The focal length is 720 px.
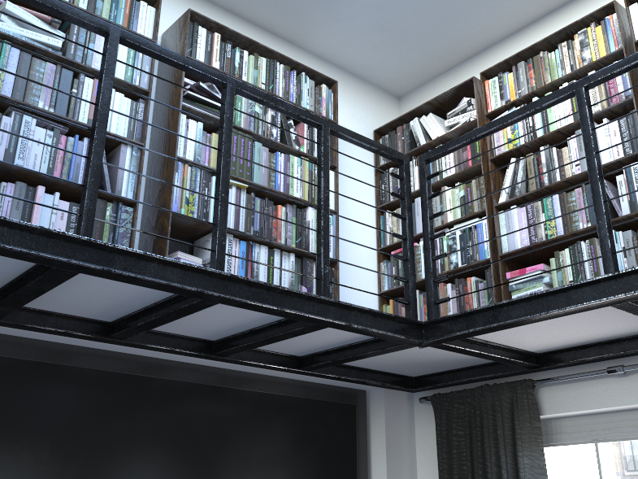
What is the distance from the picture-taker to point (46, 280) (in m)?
2.41

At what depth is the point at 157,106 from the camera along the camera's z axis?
146 inches

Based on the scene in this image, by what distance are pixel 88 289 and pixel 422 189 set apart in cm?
160

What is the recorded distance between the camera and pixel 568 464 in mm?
3711

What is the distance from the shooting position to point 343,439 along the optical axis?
13.5 ft

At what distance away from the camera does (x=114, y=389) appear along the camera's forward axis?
10.9 feet

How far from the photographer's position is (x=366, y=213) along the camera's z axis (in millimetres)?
4604

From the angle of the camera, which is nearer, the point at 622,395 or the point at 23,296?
the point at 23,296

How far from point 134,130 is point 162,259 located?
3.61 ft

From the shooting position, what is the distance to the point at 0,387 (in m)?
3.00

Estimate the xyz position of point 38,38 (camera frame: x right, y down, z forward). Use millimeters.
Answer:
(-1209, -866, 3075)

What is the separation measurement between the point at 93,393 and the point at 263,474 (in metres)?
1.00

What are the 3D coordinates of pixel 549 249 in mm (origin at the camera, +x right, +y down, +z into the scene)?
(1183, 49, 3707)

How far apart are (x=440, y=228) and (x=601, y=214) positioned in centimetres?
156

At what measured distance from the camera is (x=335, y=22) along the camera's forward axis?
4.39 m

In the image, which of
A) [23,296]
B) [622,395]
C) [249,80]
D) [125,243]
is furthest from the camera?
[249,80]

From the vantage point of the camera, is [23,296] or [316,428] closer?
[23,296]

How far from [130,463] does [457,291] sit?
1910 mm

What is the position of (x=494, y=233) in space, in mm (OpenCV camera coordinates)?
(957, -32, 3928)

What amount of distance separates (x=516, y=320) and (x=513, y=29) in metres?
2.33

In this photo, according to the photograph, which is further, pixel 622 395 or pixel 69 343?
pixel 622 395

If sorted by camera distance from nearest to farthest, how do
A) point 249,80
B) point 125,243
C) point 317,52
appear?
point 125,243, point 249,80, point 317,52

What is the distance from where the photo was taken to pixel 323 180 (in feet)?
10.1
